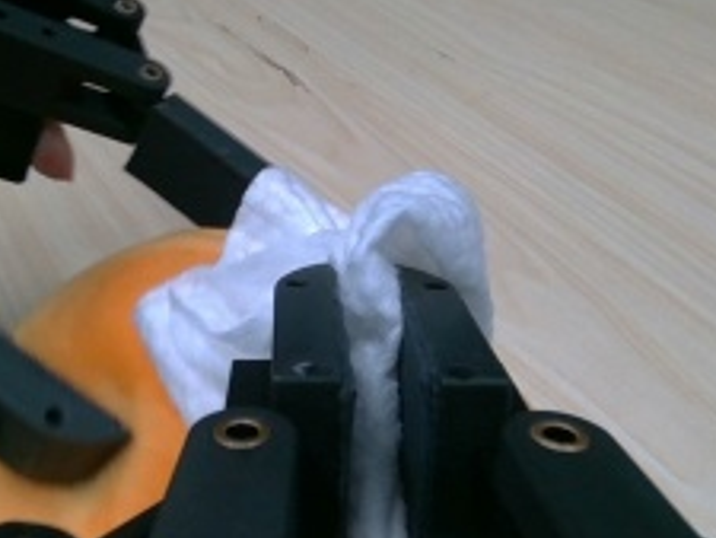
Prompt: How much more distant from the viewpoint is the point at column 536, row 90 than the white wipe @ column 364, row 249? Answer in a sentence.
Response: Taking the white wipe @ column 364, row 249 as the reference, the point at column 536, row 90 is farther away by 10.6 inches.

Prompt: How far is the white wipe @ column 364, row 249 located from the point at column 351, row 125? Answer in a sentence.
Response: The distance separating the white wipe @ column 364, row 249 and the point at column 351, row 125 is roughly 10.1 inches.

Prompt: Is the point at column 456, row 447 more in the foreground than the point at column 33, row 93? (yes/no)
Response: Yes.

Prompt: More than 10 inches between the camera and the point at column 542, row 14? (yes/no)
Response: Yes.

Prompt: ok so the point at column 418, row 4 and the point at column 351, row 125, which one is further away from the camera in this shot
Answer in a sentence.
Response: Comparing the point at column 351, row 125 and the point at column 418, row 4, the more distant object is the point at column 418, row 4.

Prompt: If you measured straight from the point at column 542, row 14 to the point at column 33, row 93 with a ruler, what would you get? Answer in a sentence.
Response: Taking depth into account, the point at column 542, row 14 and the point at column 33, row 93 are 14.1 inches apart.

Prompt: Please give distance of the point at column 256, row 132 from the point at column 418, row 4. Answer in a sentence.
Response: The Euclidean distance from the point at column 256, row 132 to the point at column 418, row 4 measures 6.5 inches.

